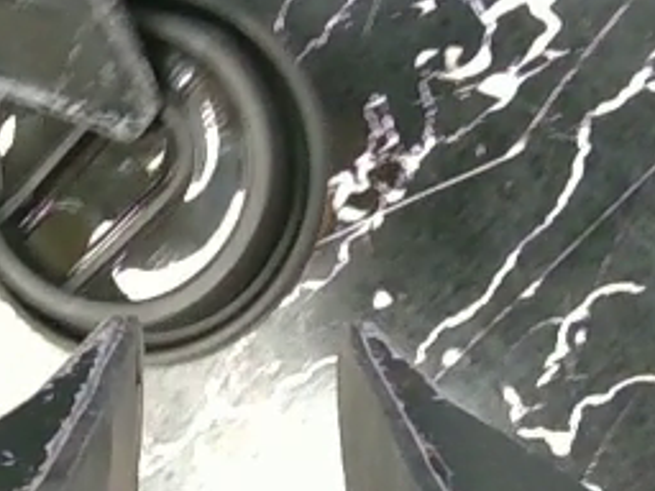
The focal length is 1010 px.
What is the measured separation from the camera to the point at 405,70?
0.311m

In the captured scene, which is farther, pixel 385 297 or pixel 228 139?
pixel 385 297

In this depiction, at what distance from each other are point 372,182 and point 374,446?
8.18 inches

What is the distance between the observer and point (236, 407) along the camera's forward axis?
1.044ft

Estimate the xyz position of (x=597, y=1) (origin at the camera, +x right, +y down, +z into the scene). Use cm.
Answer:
(8.0, -7.3, 30.2)

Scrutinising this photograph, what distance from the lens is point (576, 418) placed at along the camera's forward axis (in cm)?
30.2

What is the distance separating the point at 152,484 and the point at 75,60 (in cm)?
16.7

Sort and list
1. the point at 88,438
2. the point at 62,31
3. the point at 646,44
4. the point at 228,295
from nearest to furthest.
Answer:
the point at 88,438 → the point at 62,31 → the point at 228,295 → the point at 646,44

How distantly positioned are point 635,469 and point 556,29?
131 mm

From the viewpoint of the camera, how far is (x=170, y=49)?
216 millimetres

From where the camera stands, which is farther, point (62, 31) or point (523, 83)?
point (523, 83)

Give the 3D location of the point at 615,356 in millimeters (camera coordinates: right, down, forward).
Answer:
(83, 32, 300)

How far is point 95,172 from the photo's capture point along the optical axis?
222 mm

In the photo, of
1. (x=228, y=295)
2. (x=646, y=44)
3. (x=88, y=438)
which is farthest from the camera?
(x=646, y=44)

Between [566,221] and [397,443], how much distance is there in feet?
0.712

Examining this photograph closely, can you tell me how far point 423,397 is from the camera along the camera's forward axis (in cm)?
11.1

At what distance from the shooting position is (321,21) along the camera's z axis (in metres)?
0.315

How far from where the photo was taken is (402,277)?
12.22 inches

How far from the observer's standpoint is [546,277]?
30.4 cm

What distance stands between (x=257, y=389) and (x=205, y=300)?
108 mm

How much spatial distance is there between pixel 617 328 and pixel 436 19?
4.22 inches

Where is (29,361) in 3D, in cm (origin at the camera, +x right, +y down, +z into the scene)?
(-10.0, 3.9, 33.0)
